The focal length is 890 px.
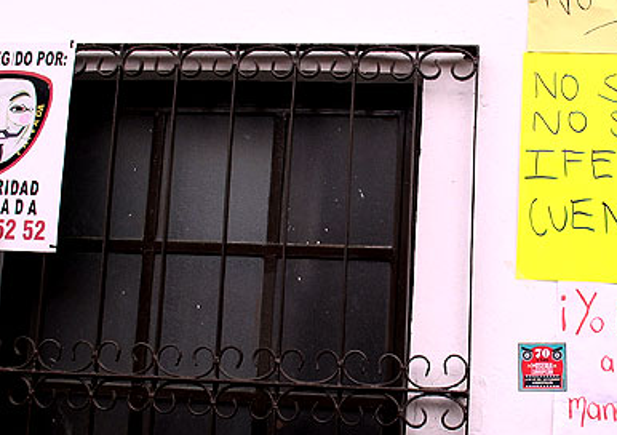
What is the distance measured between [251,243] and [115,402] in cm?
81

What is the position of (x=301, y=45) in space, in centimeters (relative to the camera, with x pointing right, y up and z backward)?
(-2, 63, -335)

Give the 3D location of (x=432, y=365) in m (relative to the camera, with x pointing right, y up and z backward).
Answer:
(0.44, -0.53, -3.13)

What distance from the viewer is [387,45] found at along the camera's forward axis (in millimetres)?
3298

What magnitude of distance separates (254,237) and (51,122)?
881mm

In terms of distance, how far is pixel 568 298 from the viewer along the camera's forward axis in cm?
309

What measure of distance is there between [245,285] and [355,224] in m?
0.49

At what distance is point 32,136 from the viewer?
138 inches

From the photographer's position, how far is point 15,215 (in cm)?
347

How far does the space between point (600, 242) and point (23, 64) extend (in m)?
2.28

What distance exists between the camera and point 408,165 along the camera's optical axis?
3.39m

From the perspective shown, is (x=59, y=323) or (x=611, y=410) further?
(x=59, y=323)

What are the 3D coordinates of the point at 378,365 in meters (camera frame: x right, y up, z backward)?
(0.26, -0.55, -3.25)

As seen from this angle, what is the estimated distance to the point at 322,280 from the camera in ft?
11.1

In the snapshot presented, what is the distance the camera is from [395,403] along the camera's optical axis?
310cm

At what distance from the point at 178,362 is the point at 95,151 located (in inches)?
37.0

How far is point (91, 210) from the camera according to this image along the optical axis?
3635 millimetres

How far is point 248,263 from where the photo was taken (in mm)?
3457

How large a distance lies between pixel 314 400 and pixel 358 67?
4.11ft
